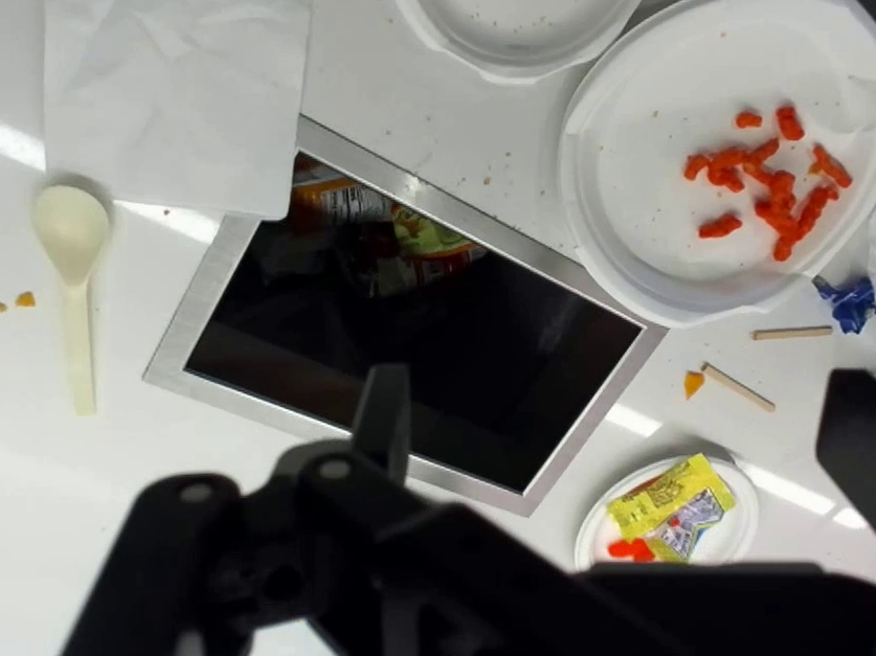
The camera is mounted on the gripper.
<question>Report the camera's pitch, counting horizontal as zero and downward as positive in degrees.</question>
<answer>60°</answer>
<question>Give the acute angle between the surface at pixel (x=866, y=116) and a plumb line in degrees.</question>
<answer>59°</answer>
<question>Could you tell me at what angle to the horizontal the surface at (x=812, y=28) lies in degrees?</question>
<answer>44°</answer>
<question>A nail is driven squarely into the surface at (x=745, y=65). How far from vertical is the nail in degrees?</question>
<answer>7°</answer>
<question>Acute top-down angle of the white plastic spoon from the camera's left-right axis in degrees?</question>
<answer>76°</answer>
